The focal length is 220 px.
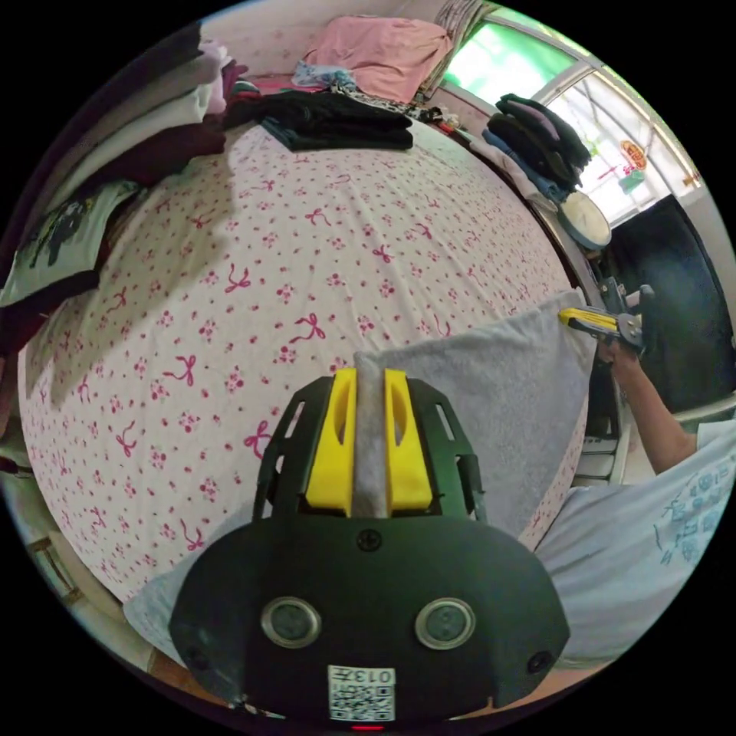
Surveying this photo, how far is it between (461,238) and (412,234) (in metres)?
0.13

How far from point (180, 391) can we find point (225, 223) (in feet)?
0.81

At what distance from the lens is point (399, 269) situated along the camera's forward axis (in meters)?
0.30

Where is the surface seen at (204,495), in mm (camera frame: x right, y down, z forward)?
(-185, 135, 170)

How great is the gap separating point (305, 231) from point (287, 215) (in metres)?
0.04

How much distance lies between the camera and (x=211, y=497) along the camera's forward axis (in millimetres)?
173

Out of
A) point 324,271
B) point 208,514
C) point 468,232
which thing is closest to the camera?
point 208,514

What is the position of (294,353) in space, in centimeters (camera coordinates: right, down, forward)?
(-8.9, -2.2, 23.3)

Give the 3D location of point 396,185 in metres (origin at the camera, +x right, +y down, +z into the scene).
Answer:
(0.051, -0.398, 0.354)

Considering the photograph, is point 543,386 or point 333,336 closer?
point 333,336

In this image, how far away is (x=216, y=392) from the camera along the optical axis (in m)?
0.20

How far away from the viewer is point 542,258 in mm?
529

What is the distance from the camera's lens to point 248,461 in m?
0.20

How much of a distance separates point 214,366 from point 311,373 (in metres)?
0.11

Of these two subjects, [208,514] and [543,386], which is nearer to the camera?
[208,514]

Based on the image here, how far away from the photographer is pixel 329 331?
9.88 inches

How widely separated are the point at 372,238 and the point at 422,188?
25.5 centimetres

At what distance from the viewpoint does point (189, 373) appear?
0.19 m

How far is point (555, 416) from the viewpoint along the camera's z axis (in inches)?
13.91

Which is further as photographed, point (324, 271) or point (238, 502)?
point (324, 271)

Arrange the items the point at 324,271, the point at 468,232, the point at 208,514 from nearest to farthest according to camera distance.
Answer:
the point at 208,514 → the point at 324,271 → the point at 468,232

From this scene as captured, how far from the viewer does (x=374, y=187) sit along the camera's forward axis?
331mm

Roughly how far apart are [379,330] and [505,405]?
0.737 ft
